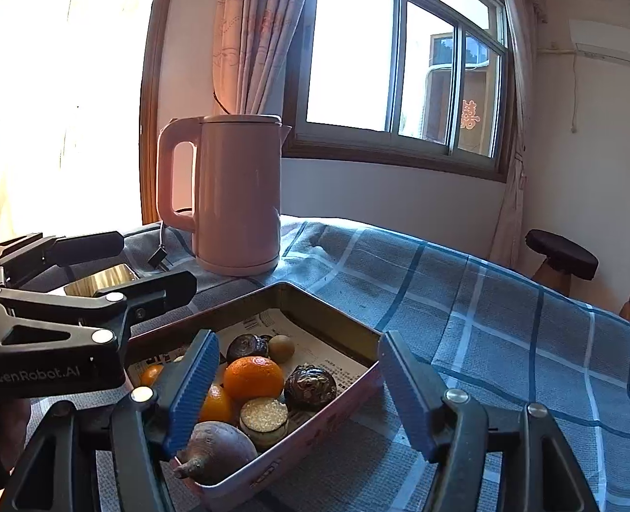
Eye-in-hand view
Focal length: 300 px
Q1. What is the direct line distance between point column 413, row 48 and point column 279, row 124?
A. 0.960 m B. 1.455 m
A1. B.

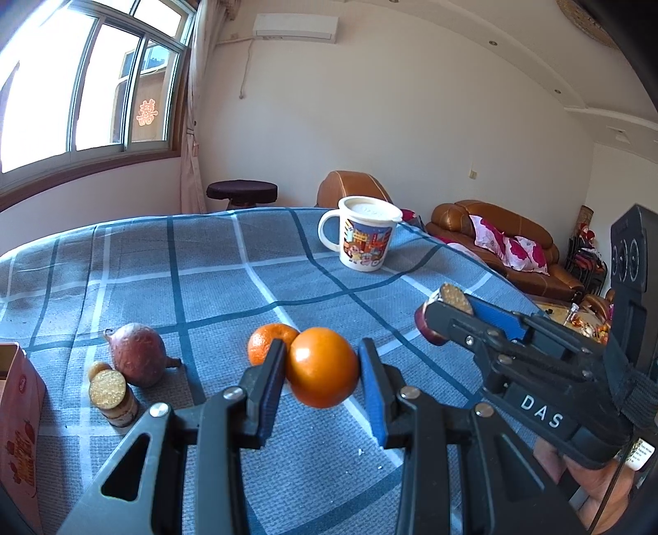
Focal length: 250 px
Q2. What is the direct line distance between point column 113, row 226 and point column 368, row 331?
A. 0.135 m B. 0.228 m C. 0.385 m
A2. C.

